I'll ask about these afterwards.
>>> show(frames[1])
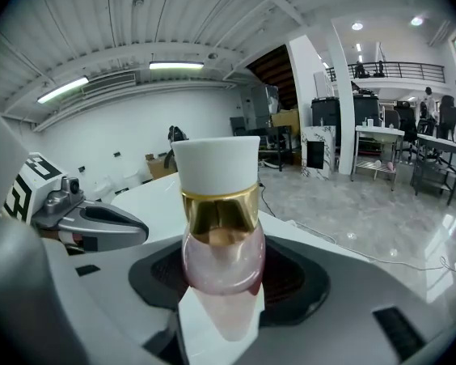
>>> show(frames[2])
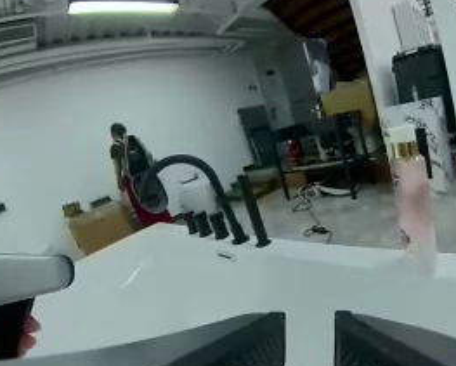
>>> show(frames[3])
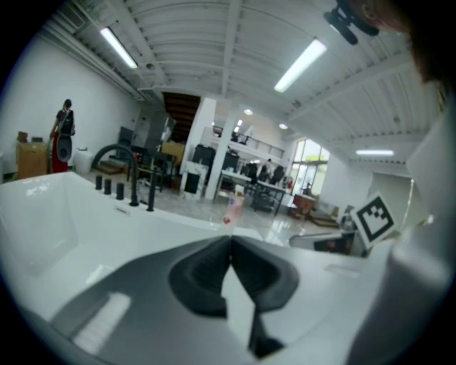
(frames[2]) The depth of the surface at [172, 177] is 13.4 feet.
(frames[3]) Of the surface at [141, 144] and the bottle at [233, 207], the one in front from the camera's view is the bottle at [233, 207].
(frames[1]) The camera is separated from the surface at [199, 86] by 10.3 feet.
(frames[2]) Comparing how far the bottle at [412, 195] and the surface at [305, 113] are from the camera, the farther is the surface at [305, 113].
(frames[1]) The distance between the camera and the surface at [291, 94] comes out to 10.4 feet.
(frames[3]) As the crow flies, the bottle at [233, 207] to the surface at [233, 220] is 0.2 feet.
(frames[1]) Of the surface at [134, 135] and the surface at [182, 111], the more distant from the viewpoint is the surface at [182, 111].
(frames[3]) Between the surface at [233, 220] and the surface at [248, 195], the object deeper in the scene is the surface at [248, 195].
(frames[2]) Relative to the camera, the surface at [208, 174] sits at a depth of 2.4 feet.
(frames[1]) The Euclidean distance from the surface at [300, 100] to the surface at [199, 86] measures 9.8 feet.
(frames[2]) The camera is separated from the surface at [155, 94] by 13.0 feet.
